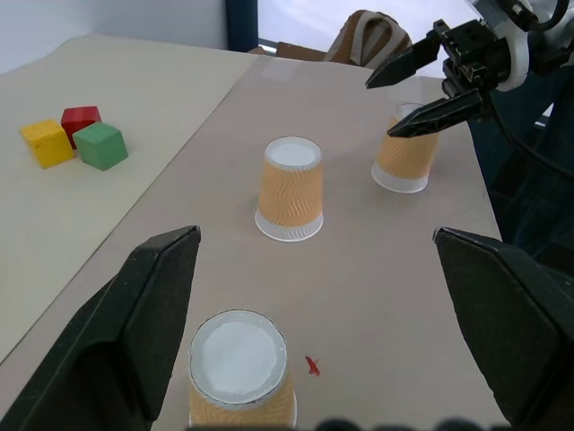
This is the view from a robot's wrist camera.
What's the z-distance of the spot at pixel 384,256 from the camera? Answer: Looks like 0.348m.
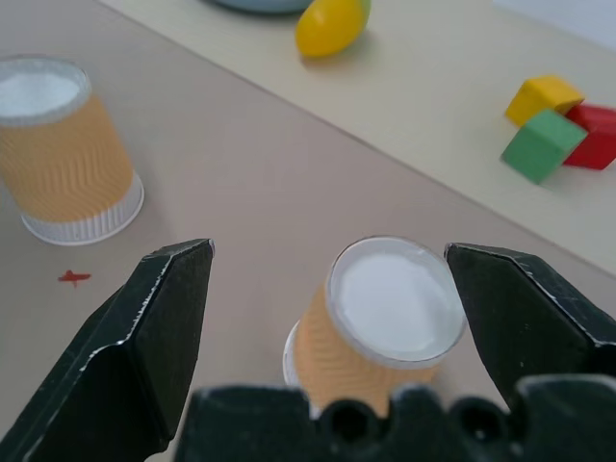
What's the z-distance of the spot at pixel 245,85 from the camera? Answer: Looks like 0.347m.
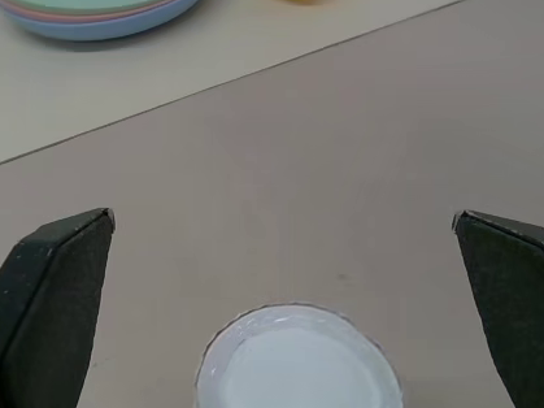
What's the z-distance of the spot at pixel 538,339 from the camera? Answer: Looks like 0.078m.
